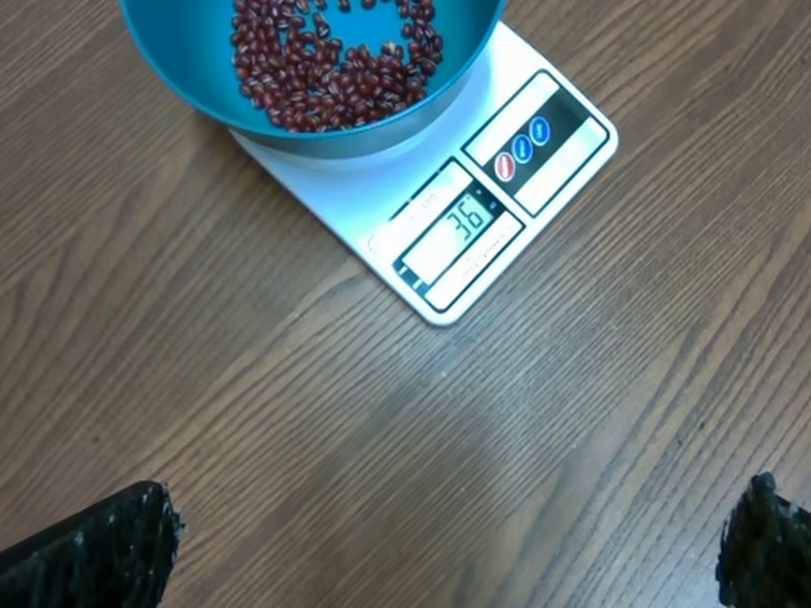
What translation of the gripper, in its own frame, lands the fingertips on the blue bowl at (176, 15)?
(a) 130 mm to the right, 77 mm up, 228 mm forward
(b) 130 mm to the left, 77 mm up, 228 mm forward
(c) 130 mm to the right, 77 mm down, 228 mm forward
(d) 130 mm to the left, 77 mm down, 228 mm forward
Answer: b
Tell me which way, left or right, the TCP should go for the white scale at (440, 203).
(a) left
(b) right
Answer: a
Ignoring left-right and up-down, how far ahead of the fingers along the gripper's axis is the white scale at (440, 203)?
(a) 683 mm
(b) 401 mm
(c) 235 mm
Answer: c
